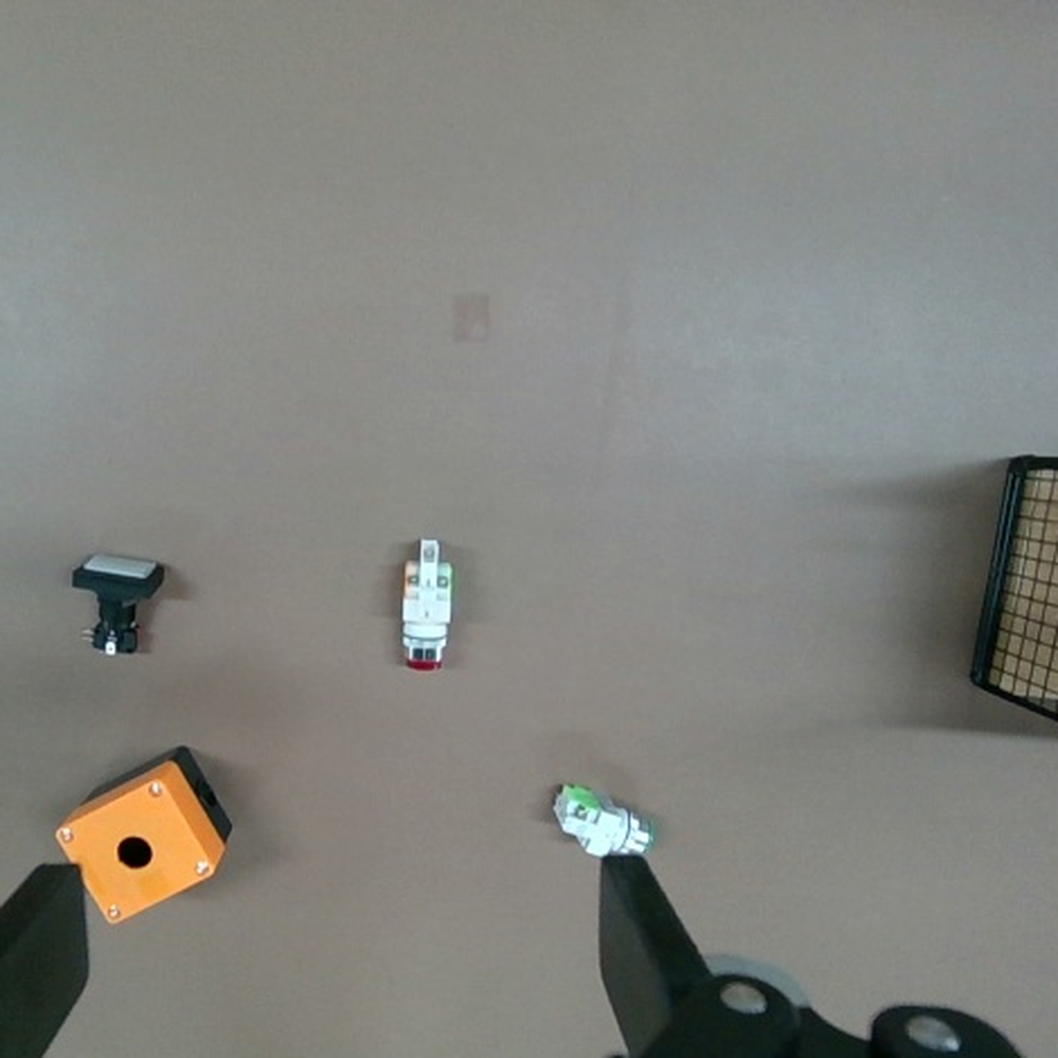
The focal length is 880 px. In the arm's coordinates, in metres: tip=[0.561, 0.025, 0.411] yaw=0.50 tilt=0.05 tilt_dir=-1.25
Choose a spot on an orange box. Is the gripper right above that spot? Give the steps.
Orange box: pixel (149, 834)
Going straight down, the gripper lands at: (394, 553)
Offset right in the picture ≈ -0.155 m
Offset up in the picture ≈ -0.164 m
Picture right, in the arm's axes = (cos(yaw), sin(yaw)) = (cos(0.50), sin(0.50)) = (0.878, 0.479)
Picture up, in the arm's axes = (-sin(yaw), cos(yaw)) = (-0.479, 0.878)
Move = offset right · picture right + offset up · picture up = -0.155 · (0.878, 0.479) + (-0.164) · (-0.479, 0.878) = (-0.058, -0.218) m
Goal = tip + move = (0.561, 0.025) + (-0.058, -0.218) = (0.503, -0.193) m
Length of the move = √((-0.058)² + (-0.218)²) = 0.226 m
Lined up (within 0.02 m)? 0.226 ≥ 0.02, so no
